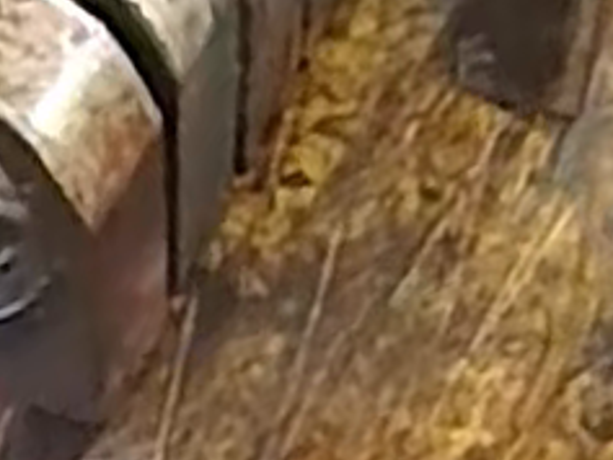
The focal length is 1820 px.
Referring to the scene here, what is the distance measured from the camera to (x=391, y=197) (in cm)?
102.4

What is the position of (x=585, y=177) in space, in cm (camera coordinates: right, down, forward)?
(15.8, -3.0, 103.4)

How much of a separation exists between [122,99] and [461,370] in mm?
249

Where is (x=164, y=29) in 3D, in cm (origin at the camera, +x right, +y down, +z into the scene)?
(-6.7, -9.4, 84.7)

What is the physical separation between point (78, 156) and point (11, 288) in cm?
13.4

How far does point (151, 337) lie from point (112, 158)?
153mm

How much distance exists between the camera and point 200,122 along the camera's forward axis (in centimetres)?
90.6

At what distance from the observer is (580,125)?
1.058 metres

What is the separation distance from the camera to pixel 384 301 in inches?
38.62

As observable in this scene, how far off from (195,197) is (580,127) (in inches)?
9.97

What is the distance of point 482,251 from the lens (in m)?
1.004

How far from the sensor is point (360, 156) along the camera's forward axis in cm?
104.5

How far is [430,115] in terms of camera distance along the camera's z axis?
1058 mm

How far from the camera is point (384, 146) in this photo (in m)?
1.049

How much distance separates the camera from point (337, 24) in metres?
1.108

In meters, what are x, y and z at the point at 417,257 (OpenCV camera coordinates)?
(0.061, 0.015, 0.998)
